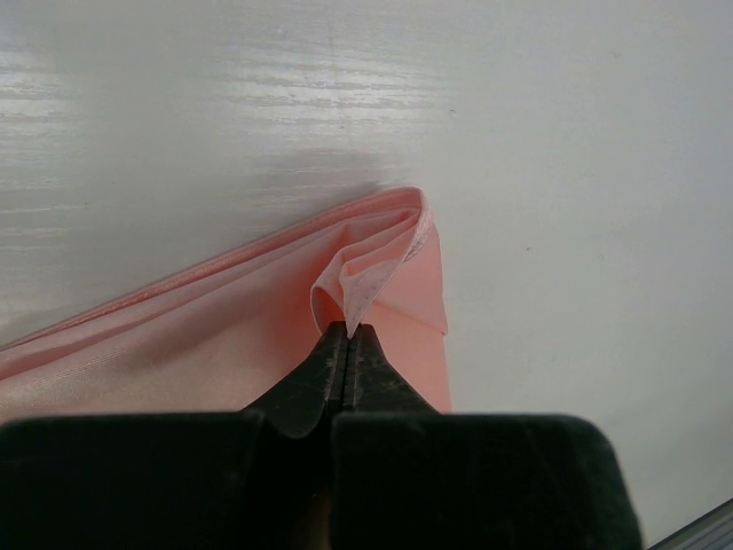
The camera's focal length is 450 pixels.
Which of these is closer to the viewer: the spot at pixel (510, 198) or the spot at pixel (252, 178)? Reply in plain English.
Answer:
Going with the spot at pixel (252, 178).
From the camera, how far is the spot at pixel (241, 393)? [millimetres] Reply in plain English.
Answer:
Looks like 178 millimetres.
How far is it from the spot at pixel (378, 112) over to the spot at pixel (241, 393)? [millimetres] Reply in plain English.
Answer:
Looks like 121 millimetres.
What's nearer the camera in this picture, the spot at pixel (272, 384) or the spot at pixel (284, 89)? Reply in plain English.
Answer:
The spot at pixel (284, 89) is closer.
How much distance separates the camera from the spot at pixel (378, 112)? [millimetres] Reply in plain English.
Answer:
Its depth is about 166 millimetres.
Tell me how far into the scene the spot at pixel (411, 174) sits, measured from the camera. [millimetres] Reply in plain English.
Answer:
It's about 182 millimetres away.
